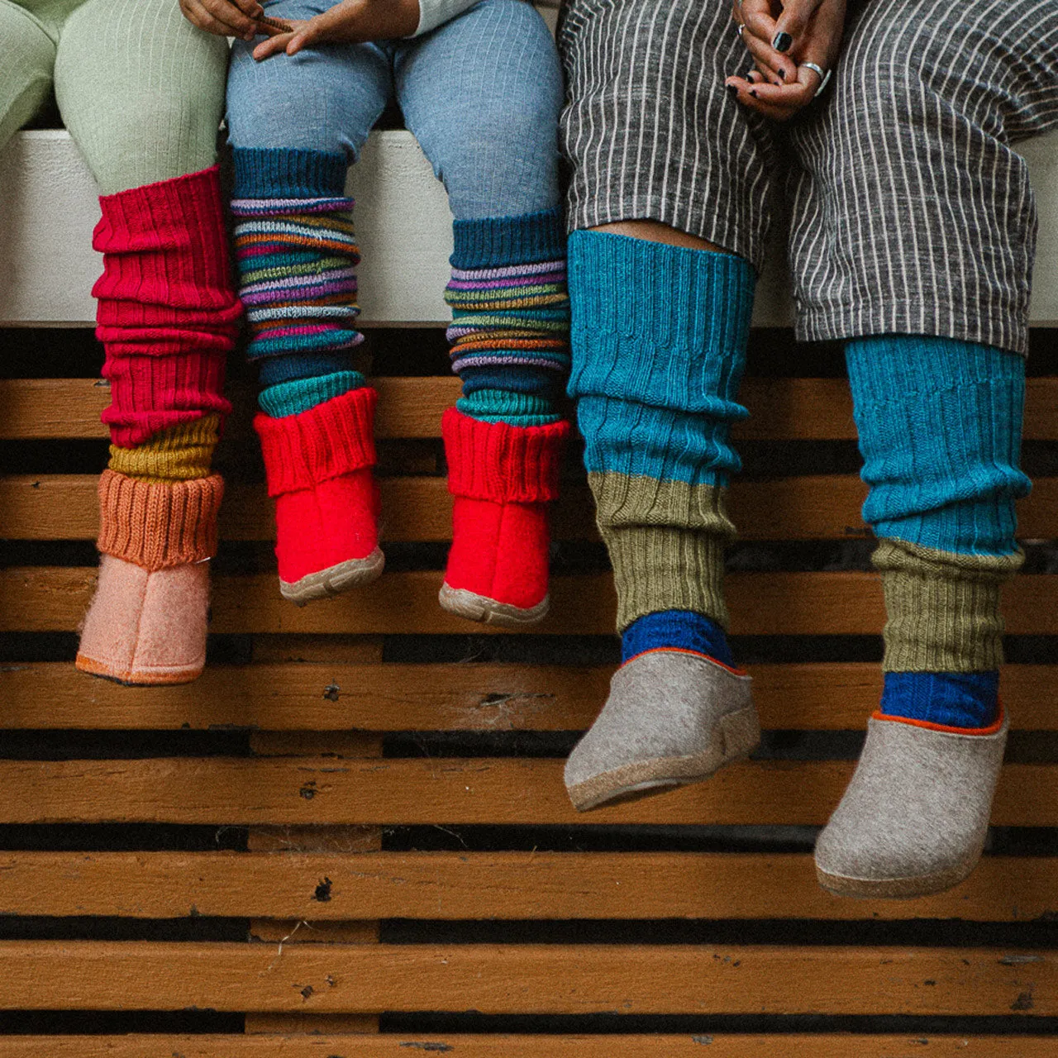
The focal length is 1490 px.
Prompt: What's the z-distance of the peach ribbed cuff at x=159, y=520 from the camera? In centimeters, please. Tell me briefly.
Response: 99.8 centimeters from the camera.

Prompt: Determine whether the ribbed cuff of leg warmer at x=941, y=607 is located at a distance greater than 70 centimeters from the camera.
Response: Yes.

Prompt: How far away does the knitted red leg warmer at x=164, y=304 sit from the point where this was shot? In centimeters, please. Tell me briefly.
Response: Somewhere near 97.4 centimeters.

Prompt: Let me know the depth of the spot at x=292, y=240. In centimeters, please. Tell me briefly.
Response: That's 98.7 centimeters.

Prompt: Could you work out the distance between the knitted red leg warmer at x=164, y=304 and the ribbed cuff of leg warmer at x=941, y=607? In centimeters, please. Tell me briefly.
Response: Around 53.2 centimeters, point to point.

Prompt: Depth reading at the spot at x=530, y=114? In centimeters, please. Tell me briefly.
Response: Roughly 99.9 centimeters.

